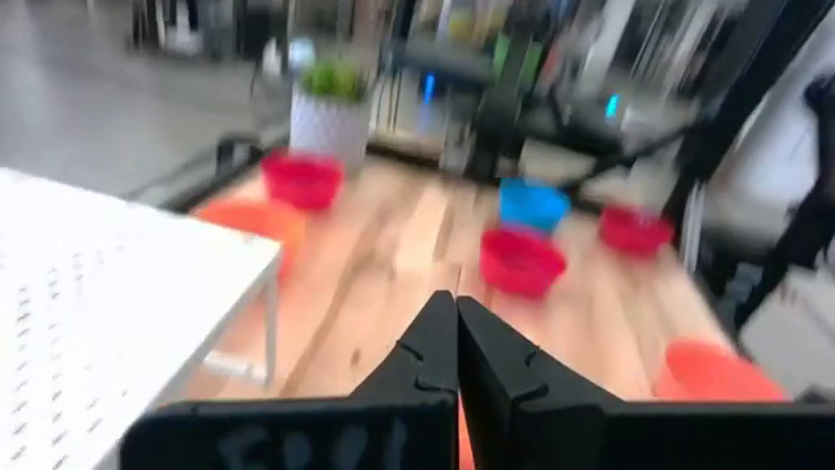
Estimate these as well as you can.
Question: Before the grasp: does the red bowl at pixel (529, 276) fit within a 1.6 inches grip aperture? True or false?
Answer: false

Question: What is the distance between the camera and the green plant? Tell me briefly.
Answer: Close to 27.1 inches.

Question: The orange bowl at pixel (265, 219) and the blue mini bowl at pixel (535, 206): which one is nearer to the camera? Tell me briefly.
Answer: the orange bowl

